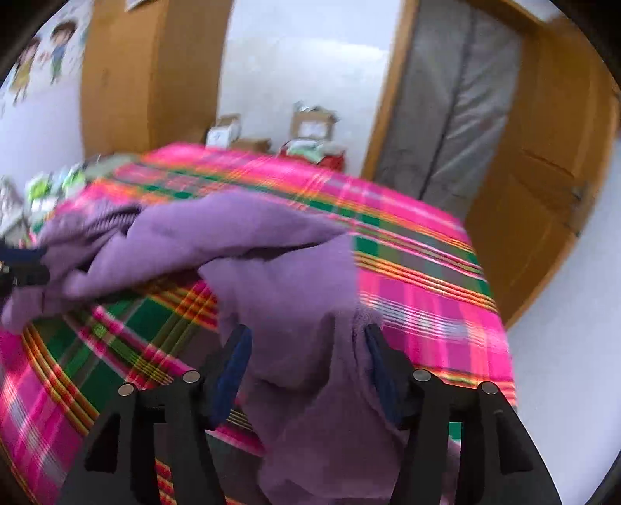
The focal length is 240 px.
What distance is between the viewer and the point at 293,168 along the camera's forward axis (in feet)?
1.541

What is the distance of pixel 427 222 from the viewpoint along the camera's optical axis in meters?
0.397

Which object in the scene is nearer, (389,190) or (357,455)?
(357,455)

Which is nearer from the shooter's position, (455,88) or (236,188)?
(236,188)

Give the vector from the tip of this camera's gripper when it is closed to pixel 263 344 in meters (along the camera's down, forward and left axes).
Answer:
(0.016, 0.022, 0.032)

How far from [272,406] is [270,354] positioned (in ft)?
0.114

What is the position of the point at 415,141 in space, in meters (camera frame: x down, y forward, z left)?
(-0.805, 1.302, -0.688)

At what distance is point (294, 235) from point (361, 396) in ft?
0.424

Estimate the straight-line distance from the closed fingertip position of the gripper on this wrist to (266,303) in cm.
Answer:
5.3

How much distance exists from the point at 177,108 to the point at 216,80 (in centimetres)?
37.1

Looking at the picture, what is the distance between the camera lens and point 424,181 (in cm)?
145.9

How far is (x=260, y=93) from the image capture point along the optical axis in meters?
1.102

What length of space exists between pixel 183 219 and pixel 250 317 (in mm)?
100

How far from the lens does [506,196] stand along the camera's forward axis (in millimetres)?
933

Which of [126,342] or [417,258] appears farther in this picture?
[417,258]

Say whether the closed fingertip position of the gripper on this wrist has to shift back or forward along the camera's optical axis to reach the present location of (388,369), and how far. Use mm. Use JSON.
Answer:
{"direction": "back", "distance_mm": 50}

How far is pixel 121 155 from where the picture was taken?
841mm

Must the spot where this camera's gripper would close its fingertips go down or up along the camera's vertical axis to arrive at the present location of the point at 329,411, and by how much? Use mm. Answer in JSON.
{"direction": "down", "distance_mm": 42}

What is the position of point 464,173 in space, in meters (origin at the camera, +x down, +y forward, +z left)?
(-0.639, 1.321, -1.073)

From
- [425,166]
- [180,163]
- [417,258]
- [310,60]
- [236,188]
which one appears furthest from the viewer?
[425,166]

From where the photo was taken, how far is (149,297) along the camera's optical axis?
0.185 metres

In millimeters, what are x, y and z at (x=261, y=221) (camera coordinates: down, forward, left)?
(-34, 183, 38)

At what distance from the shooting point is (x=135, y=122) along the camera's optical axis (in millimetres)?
752

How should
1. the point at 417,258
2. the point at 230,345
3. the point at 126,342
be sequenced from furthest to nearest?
the point at 417,258 → the point at 126,342 → the point at 230,345

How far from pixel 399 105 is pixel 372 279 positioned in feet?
4.775

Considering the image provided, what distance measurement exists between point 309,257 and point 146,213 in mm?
157

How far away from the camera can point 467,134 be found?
45.11 inches
